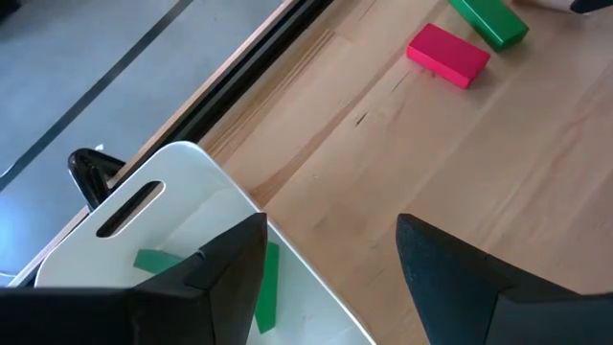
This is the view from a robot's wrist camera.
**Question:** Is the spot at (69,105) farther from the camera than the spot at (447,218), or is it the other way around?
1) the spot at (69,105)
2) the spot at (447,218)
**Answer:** 1

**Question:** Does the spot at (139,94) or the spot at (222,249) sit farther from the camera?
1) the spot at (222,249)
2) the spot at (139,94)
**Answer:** 2

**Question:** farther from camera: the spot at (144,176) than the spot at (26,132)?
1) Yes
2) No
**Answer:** 2

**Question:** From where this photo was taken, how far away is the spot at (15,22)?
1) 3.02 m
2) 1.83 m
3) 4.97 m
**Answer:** 2

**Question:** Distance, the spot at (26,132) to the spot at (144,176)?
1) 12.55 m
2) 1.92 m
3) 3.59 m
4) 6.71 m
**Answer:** 2

